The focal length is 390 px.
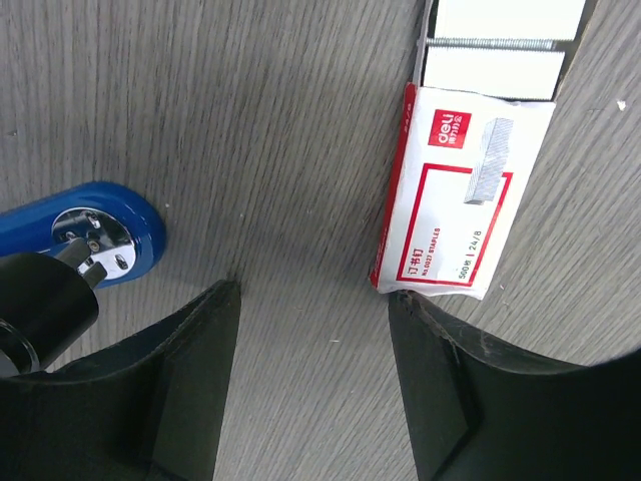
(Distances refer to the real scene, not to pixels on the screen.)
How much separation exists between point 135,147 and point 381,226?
85 millimetres

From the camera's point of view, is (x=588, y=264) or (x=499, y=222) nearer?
(x=499, y=222)

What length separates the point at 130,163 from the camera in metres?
0.129

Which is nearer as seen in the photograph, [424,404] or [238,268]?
[424,404]

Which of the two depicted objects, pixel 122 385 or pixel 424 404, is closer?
pixel 122 385

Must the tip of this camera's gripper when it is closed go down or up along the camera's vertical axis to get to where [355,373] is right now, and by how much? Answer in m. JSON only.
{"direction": "down", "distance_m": 0.040}

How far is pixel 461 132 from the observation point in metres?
0.109

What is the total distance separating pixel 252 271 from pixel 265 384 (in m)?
0.063

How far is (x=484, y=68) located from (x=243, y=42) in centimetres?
6.6

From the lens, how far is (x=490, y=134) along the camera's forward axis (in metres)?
0.109

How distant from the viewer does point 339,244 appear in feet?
0.465

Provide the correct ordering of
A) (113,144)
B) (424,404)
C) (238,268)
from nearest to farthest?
(424,404) → (113,144) → (238,268)

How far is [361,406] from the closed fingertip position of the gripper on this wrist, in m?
0.073

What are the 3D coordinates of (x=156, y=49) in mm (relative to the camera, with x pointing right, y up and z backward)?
(-47, 55, -111)

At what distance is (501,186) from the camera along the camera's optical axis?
11.7cm

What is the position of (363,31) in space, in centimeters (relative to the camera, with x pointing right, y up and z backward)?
(1.1, 5.8, -10.8)

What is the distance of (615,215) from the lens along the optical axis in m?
0.133

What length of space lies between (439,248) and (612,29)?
0.075 meters

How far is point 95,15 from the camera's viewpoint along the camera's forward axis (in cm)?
10.7

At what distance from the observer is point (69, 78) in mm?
116

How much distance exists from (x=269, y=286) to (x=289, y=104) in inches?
2.68

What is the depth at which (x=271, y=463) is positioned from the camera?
21.2cm

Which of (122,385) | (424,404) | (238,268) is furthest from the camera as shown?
(238,268)

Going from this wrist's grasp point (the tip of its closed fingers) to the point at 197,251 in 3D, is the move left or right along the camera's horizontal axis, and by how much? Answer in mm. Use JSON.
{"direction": "left", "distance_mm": 42}

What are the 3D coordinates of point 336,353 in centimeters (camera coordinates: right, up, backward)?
(0.6, -4.7, -16.9)

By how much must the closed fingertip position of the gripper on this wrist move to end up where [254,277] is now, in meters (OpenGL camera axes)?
(-0.022, 0.005, -0.001)
